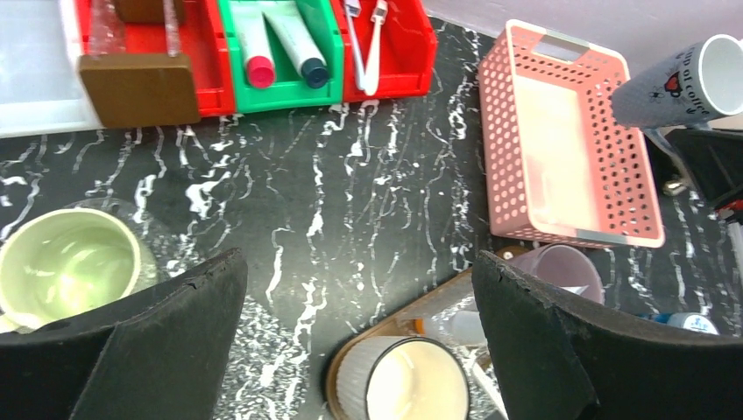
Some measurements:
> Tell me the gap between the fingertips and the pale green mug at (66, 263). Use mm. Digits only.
304
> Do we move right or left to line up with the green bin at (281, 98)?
left
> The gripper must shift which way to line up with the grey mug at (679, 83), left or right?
right
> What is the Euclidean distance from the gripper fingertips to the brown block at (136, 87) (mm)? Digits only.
259
